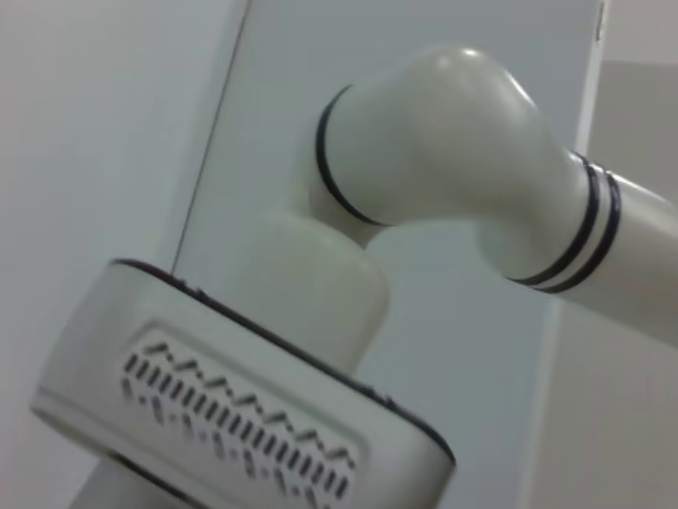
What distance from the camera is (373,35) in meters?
0.968

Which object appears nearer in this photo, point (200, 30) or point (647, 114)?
point (200, 30)

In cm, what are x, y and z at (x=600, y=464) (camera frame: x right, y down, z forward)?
(43.9, 35.4, 158.1)

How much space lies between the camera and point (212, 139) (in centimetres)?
97.1

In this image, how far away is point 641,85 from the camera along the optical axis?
6.773 ft

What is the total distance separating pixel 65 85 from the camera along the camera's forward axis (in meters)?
0.725

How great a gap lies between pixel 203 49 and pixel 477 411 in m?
0.449

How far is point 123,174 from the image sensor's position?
2.699 ft

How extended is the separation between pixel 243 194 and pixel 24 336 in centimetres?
29.9

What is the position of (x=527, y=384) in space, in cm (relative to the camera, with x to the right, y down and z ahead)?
(17.0, 11.7, 83.9)

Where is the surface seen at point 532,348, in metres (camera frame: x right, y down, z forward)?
(0.175, 0.085, 0.846)

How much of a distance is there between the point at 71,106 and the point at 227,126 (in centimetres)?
25.5

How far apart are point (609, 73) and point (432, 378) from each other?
145.3cm

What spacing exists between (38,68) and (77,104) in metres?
0.058

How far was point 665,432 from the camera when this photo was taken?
1595 millimetres

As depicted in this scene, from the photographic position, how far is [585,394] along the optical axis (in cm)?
163.2

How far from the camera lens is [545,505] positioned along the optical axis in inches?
61.50

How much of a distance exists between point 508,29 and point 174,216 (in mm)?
386

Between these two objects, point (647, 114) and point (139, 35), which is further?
point (647, 114)

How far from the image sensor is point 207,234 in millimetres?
940

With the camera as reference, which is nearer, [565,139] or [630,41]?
[565,139]
